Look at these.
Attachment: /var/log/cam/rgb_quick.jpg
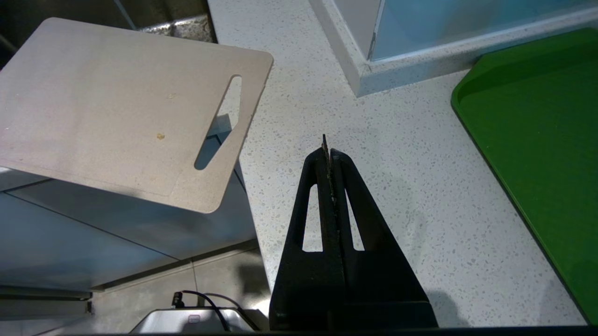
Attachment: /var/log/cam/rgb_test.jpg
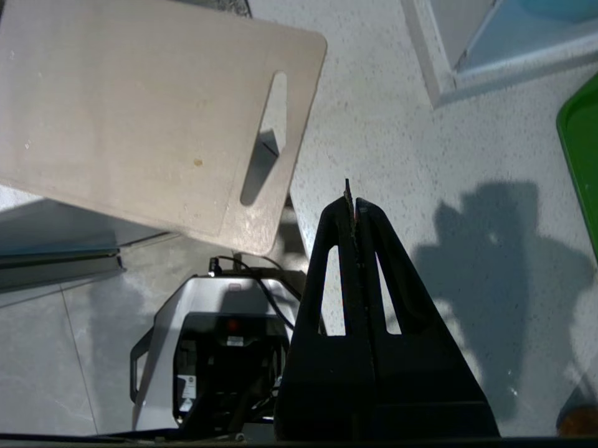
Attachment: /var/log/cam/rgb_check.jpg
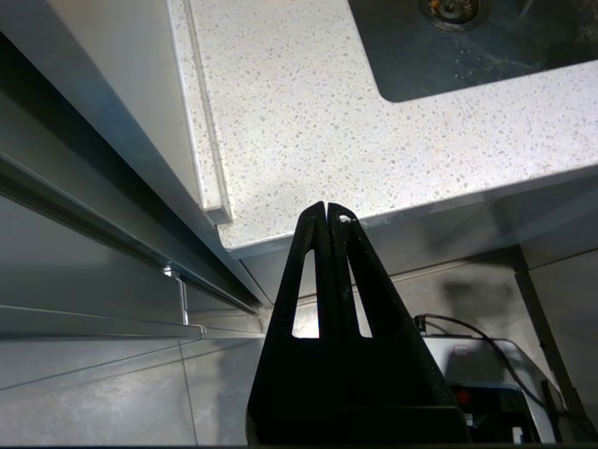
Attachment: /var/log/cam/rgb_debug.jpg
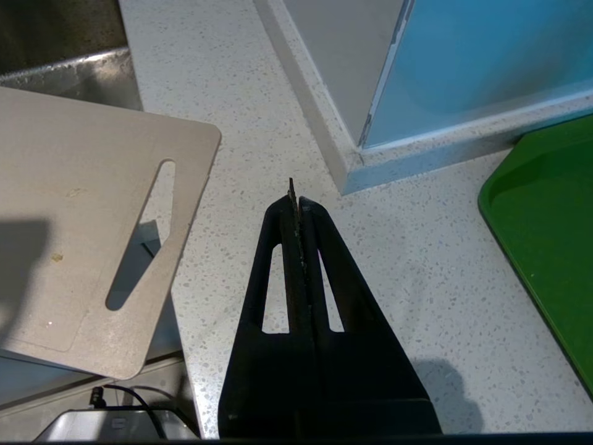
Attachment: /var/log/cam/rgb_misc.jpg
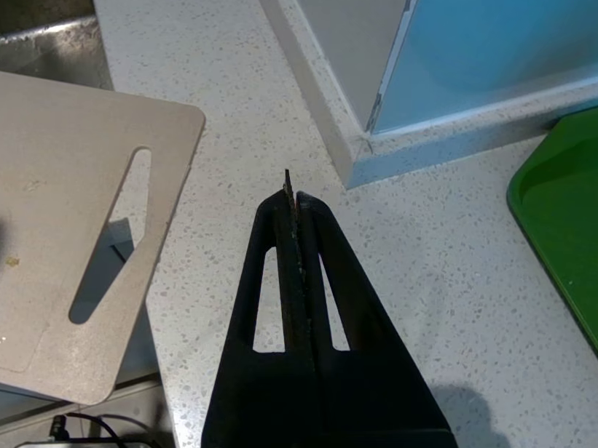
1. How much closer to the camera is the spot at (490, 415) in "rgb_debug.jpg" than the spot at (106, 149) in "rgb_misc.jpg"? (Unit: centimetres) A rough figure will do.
6 cm
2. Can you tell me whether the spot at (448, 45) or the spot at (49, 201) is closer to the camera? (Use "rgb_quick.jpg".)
the spot at (448, 45)
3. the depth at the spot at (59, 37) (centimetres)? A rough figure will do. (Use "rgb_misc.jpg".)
69 cm
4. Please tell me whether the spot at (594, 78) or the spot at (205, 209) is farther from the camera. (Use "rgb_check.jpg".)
the spot at (594, 78)
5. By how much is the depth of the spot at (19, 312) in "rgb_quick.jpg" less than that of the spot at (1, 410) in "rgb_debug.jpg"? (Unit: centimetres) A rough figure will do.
18 cm
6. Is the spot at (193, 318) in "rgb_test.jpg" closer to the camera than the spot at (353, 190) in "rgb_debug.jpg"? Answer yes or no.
no
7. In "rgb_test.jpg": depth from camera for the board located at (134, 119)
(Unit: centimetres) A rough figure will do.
45 cm
